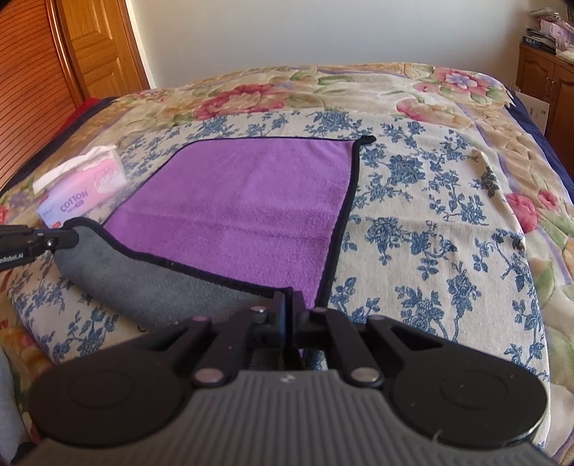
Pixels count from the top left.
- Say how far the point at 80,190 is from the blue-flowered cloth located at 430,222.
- roughly 43.9 cm
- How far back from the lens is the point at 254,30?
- roughly 121.4 cm
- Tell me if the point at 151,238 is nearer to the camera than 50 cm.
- yep
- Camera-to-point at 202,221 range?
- roughly 25.5 cm
